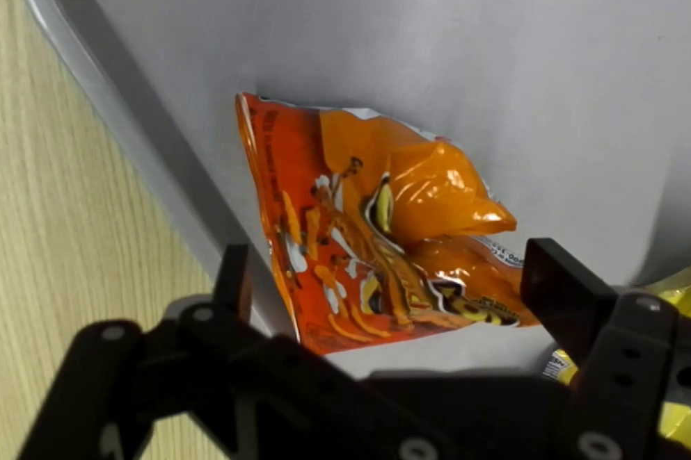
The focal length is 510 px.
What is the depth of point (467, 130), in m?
0.22
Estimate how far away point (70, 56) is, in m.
0.19
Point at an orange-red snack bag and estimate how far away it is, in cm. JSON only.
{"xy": [356, 237], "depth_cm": 17.4}
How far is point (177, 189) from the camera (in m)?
0.21
